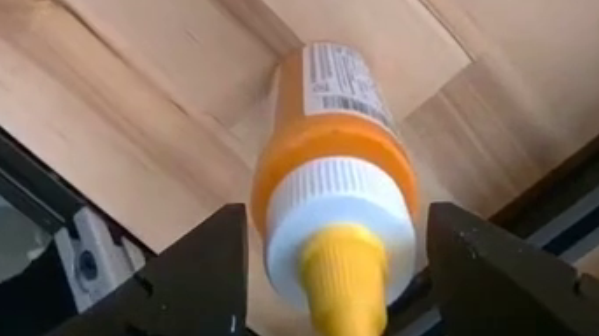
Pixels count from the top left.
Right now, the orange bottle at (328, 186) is 17 mm from the gripper tips.
